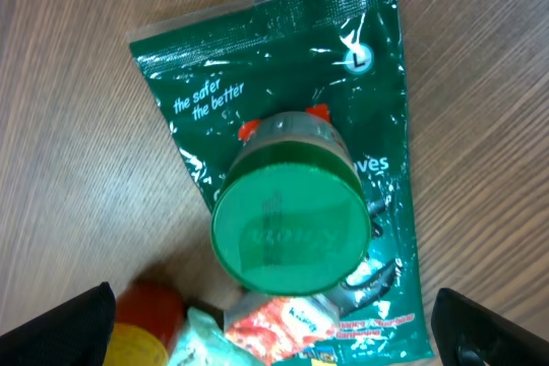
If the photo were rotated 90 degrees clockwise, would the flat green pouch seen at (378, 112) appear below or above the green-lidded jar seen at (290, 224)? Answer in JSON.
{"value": "below"}
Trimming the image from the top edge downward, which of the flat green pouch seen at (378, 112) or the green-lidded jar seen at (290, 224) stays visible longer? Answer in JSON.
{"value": "the green-lidded jar"}
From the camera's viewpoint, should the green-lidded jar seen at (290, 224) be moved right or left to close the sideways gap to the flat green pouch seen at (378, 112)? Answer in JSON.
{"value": "right"}
